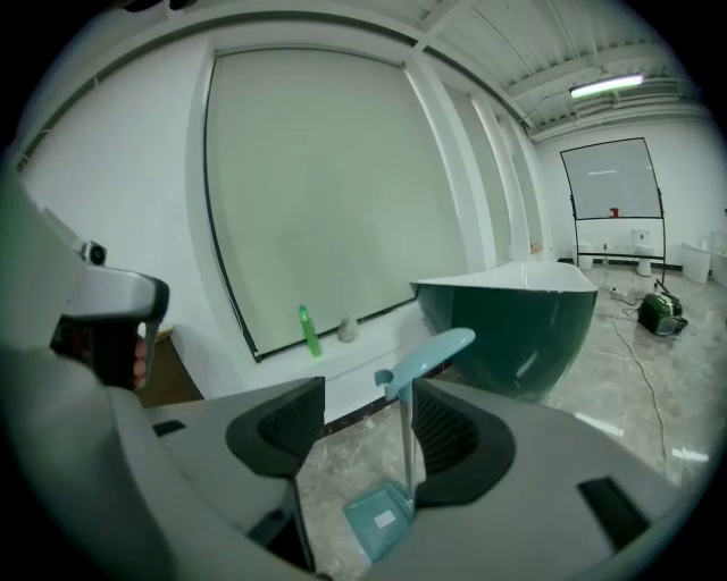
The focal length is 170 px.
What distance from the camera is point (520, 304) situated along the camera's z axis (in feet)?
0.957

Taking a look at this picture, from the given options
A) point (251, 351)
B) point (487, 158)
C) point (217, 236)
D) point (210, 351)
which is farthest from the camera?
point (487, 158)

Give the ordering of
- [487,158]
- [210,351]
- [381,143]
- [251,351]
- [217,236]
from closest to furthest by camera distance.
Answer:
[210,351] → [217,236] → [251,351] → [381,143] → [487,158]

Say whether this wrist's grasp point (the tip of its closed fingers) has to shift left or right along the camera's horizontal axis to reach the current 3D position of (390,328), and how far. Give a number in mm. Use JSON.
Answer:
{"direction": "right", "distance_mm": 136}

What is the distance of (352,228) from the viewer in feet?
2.975

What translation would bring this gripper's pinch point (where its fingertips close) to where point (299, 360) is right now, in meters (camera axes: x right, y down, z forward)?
(-0.311, 0.278, 0.654)

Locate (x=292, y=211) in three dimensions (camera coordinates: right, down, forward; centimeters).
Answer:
(-36.7, -40.4, 77.5)

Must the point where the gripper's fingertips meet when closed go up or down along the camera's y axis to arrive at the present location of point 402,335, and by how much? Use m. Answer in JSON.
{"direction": "down", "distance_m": 0.172}

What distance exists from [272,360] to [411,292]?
0.932m

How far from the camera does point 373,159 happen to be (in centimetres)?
89.7

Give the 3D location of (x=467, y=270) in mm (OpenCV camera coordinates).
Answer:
(854, -177, 1300)

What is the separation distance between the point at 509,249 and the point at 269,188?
241.0 cm

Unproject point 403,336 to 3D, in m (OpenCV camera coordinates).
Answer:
(0.200, 0.233, 0.858)

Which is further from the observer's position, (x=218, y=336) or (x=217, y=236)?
(x=217, y=236)

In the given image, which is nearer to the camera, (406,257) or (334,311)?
(334,311)

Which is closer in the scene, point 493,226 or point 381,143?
point 381,143

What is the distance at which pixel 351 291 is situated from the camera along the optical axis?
94.8cm

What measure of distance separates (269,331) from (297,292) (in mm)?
255

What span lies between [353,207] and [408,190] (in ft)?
1.380

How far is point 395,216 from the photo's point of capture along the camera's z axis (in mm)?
1002

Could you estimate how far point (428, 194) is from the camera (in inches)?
42.73

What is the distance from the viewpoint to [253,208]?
2.299ft

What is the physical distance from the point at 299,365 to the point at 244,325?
13.97 inches

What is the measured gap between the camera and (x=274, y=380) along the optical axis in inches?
25.28

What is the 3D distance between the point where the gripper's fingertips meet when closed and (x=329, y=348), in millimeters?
752

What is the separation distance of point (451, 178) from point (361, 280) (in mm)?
1119

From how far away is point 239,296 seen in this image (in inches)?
28.66
